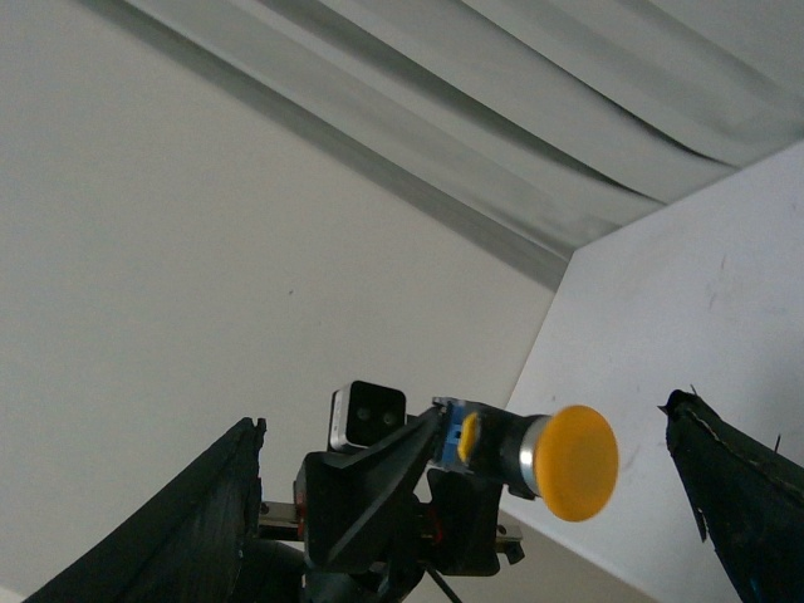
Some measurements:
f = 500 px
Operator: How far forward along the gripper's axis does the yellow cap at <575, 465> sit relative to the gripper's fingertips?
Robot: 31 mm
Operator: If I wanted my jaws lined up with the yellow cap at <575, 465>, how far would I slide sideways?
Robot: right 44 mm
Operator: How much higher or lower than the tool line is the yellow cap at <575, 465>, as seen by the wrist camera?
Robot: down 47 mm
